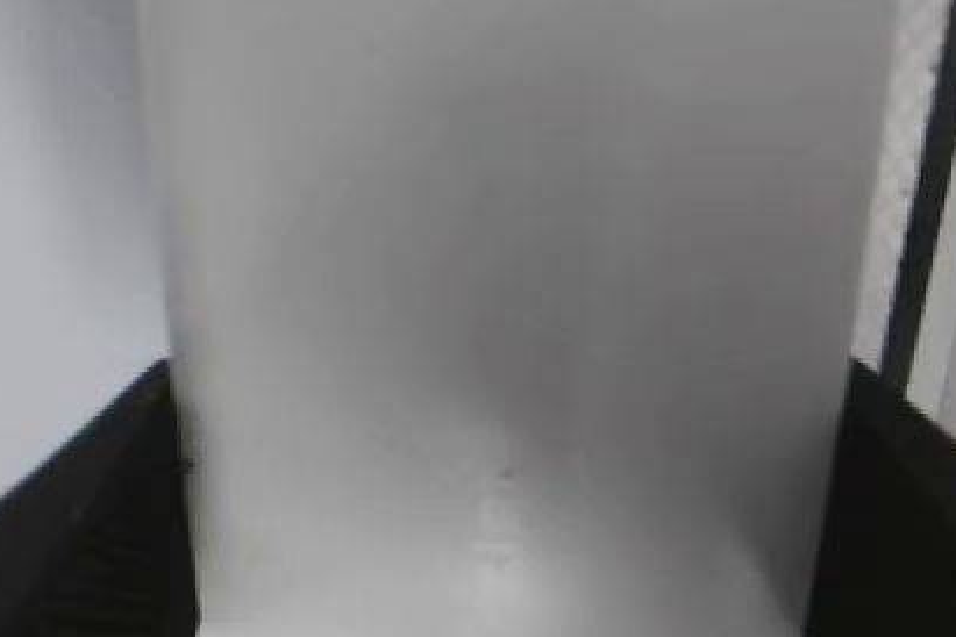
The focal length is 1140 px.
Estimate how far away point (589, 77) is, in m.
0.086
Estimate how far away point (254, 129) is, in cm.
8.8
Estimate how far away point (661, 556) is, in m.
0.101
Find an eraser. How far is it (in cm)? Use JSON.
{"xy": [508, 140], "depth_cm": 8.8}
